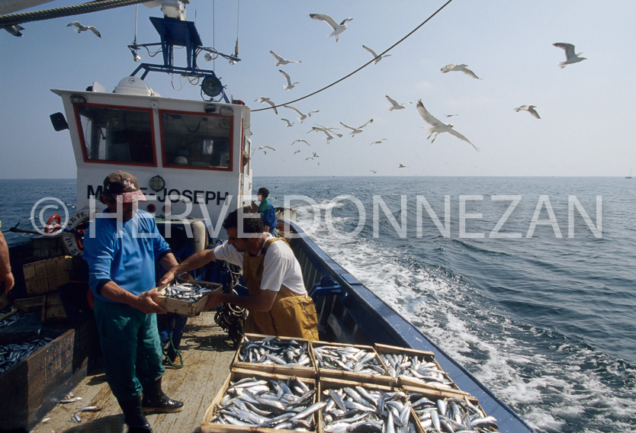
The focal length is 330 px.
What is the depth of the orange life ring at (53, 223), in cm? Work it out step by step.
Edges: (53, 214), (53, 233)
Physical size ≈ 29.9 cm
Apparent size = 233 − 214 = 19 px
Distance = focal length × physical size ÷ apparent size = 330 × 29.9 ÷ 19 = 519.3 cm
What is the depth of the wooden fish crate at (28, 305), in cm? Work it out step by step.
Edges: (13, 305), (42, 301)
Physical size ≈ 37.8 cm
Apparent size = √((42 − 13)² + (305 − 301)²) = 29 px
Distance = focal length × physical size ÷ apparent size = 330 × 37.8 ÷ 29 = 430.1 cm
